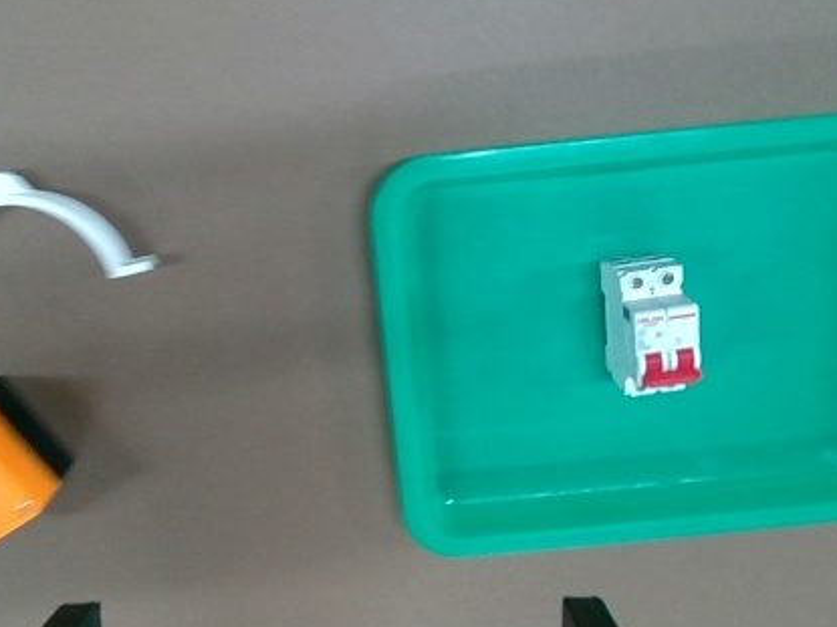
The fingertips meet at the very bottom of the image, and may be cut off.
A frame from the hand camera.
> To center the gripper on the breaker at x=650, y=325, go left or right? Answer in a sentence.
Relative to the end effector, the breaker at x=650, y=325 falls on the right.
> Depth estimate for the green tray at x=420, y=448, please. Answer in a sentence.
The z-distance from the camera to the green tray at x=420, y=448 is 49.6 cm.
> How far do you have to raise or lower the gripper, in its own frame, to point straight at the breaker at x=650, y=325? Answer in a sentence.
The gripper's vertical error to the breaker at x=650, y=325, expressed in its own frame, is 3.1 cm up.
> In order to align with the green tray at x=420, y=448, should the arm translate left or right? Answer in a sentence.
In the photo, the green tray at x=420, y=448 is found to the right of the gripper.
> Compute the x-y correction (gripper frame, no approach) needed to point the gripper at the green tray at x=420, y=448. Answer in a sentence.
Aligning the claw with the green tray at x=420, y=448 in the gripper's own frame takes 3.7 cm to the right and 5.4 cm down.
